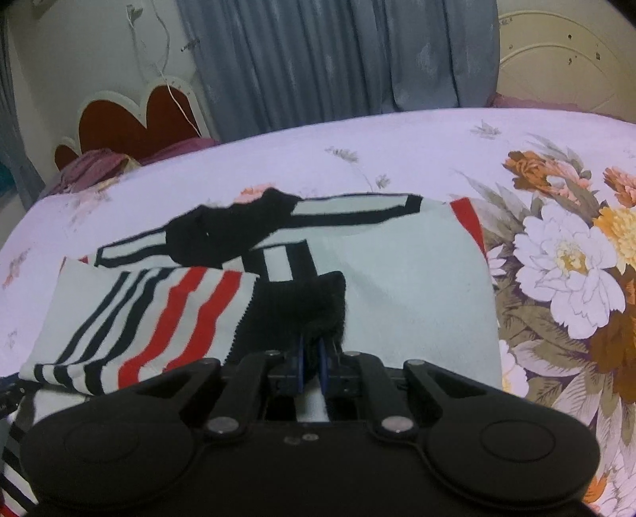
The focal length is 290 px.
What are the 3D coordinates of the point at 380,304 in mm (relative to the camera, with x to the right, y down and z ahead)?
(43, 22, 182)

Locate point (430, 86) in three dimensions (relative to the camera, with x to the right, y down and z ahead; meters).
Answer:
(0.565, -0.881, 1.131)

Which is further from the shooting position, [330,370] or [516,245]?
[516,245]

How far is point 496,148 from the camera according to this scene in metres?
0.310

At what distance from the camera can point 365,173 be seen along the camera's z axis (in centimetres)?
32.0

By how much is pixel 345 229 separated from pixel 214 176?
0.837 ft

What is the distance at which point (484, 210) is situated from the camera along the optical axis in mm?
240

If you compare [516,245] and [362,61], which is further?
[362,61]

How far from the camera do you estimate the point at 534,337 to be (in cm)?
14.8

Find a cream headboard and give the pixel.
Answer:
(557, 64)

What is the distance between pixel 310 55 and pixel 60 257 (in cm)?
134.5

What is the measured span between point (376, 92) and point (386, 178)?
4.035ft

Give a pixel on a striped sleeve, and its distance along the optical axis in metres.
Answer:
(158, 318), 0.204 metres

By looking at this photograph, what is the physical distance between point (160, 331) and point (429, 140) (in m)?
0.385

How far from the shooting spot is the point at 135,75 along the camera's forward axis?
1216mm

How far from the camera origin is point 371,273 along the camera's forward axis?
20.0cm

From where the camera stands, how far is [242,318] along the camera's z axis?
0.621ft

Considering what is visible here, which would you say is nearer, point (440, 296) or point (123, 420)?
point (123, 420)

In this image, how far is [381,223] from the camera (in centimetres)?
24.2
